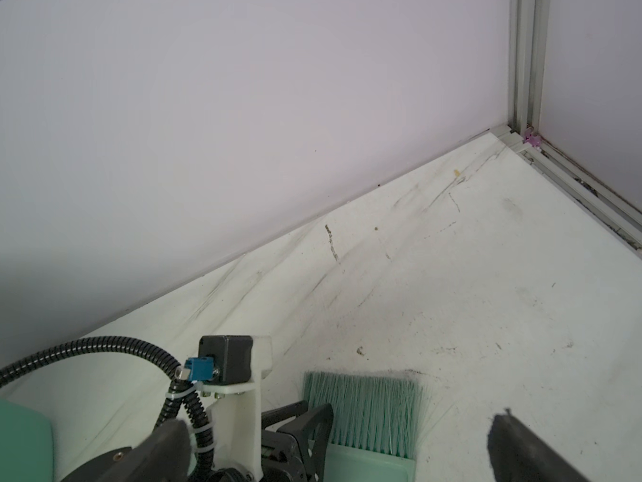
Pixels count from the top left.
Operator: Is point 70,206 less than 1 meter out from the lens? (yes/no)
Robot: yes
Operator: Identify the one closer to the camera: point 479,268 or point 415,202.
Robot: Point 479,268 is closest.
Operator: So how far away from us is point 427,175 in this picture?
Robot: Approximately 0.466 meters.
Operator: Point 354,292 is how far from the camera?
Robot: Roughly 0.398 meters from the viewpoint.
Operator: Estimate how far from the lens point 104,110 is.
Robot: Its depth is about 0.385 meters.
Operator: Give me the range from the camera to point 274,337.
Robot: Estimated at 0.405 meters.
